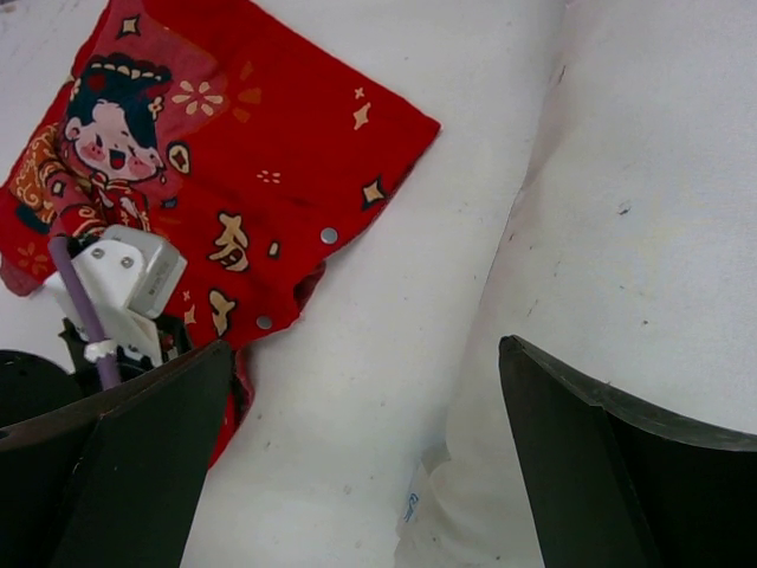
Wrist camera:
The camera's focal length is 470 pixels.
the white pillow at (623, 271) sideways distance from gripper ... right: 9.2 centimetres
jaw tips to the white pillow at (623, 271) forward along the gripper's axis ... 3.0 centimetres
